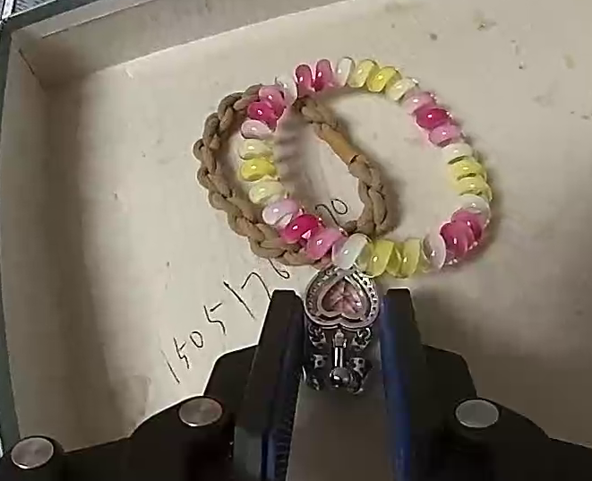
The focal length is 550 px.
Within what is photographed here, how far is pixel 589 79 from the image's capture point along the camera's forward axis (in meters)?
0.164

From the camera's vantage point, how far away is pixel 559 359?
0.125 metres

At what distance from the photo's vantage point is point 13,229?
131mm

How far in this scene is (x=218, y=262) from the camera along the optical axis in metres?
0.145

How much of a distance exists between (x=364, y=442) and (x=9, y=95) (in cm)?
13.7

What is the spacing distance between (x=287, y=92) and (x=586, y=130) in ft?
0.310

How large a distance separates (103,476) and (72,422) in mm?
54

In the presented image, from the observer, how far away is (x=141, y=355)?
0.135m

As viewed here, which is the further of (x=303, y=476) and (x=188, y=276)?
(x=188, y=276)

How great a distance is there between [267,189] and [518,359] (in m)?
0.076

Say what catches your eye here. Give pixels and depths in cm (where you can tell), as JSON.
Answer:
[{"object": "pink-and-yellow bead bracelet", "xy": [382, 181]}, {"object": "silver heart pendant", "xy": [339, 316], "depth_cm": 12.7}, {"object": "shallow cream tray", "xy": [518, 18], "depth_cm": 17.9}]

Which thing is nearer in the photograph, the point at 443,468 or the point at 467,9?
the point at 443,468

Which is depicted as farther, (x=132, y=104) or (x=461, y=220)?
(x=132, y=104)

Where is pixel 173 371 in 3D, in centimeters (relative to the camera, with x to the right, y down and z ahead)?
(-3.1, 3.3, 13.3)

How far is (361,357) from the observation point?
125 mm

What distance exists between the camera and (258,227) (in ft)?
0.465

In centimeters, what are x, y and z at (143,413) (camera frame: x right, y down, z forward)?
(-3.8, 4.3, 12.8)

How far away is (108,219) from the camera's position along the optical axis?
15.3 cm
